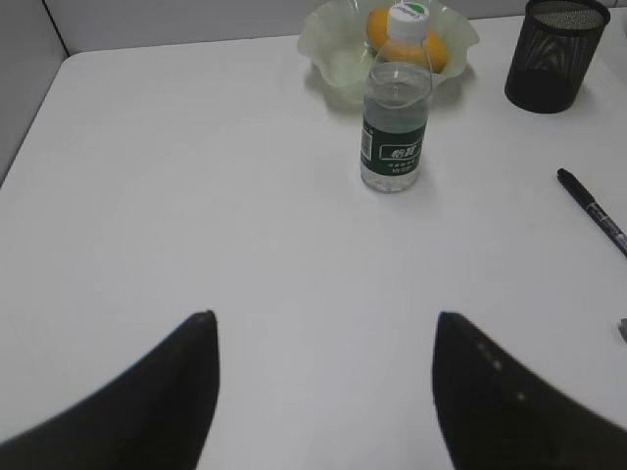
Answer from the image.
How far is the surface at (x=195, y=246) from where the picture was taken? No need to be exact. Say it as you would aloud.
forty-four centimetres

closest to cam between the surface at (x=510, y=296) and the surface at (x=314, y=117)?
the surface at (x=510, y=296)

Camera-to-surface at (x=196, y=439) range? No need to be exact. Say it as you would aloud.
ten centimetres

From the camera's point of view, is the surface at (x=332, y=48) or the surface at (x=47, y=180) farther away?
the surface at (x=332, y=48)

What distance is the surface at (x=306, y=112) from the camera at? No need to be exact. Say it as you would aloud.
fifty-seven centimetres

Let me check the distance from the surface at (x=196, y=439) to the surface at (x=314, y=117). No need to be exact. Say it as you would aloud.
forty-nine centimetres

